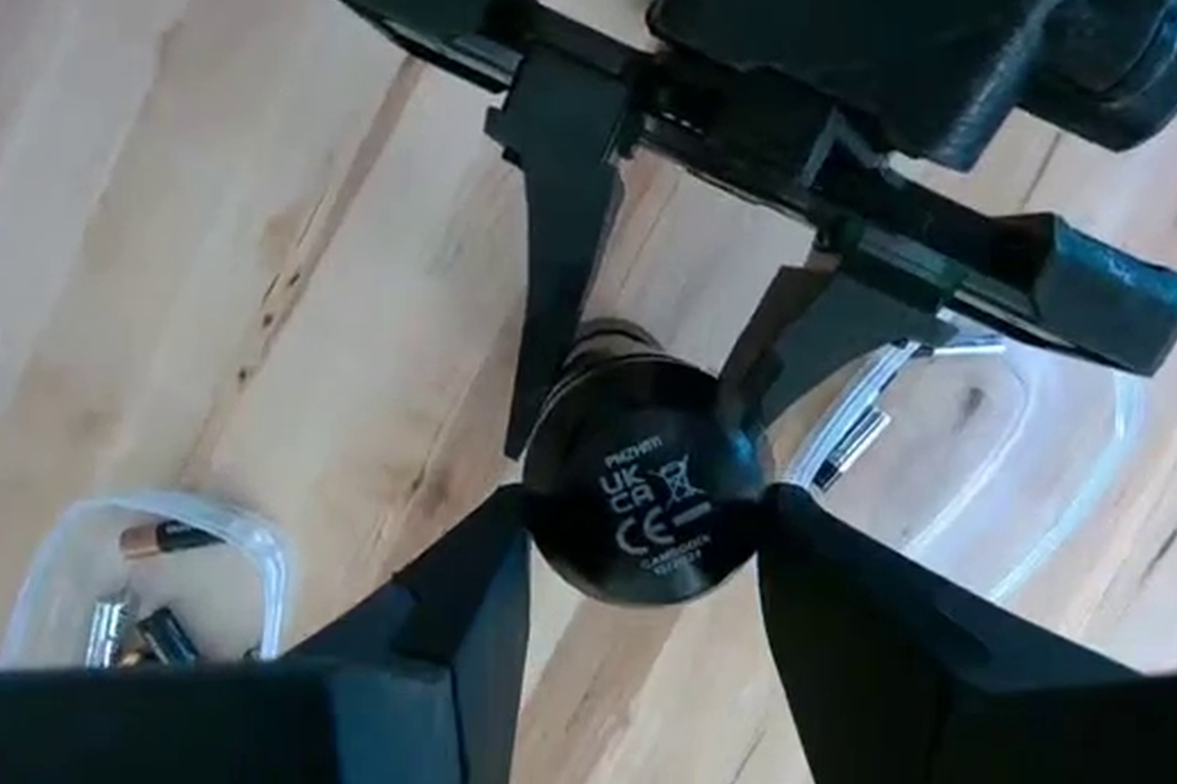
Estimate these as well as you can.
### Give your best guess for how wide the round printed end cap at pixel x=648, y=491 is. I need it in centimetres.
Close to 3.6 centimetres.

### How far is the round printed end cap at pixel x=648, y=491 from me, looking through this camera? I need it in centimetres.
The depth is 10.0 centimetres.

